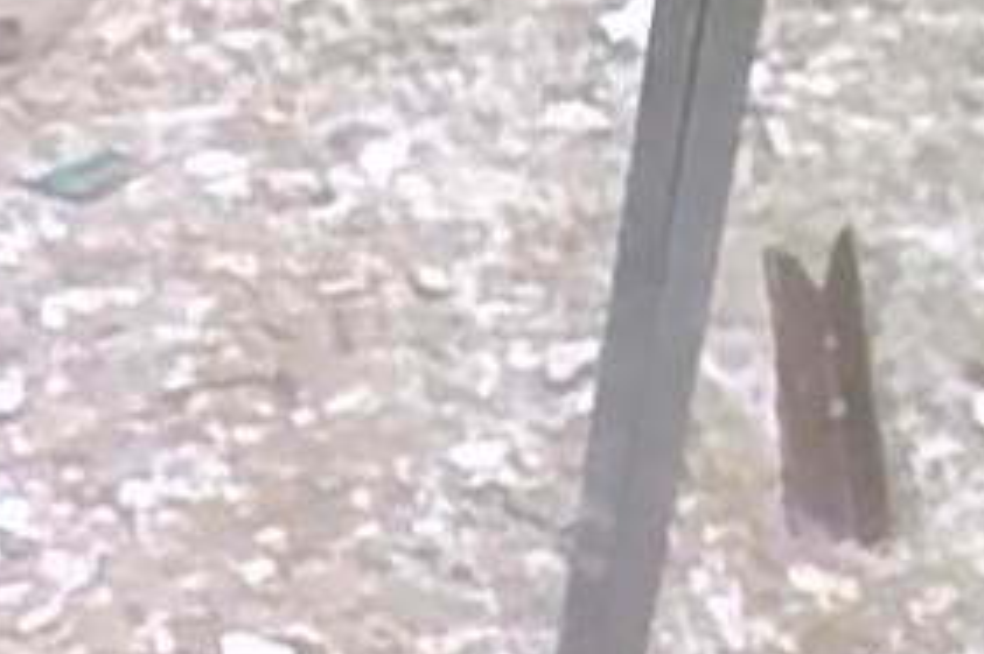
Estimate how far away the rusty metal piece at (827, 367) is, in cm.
143.5
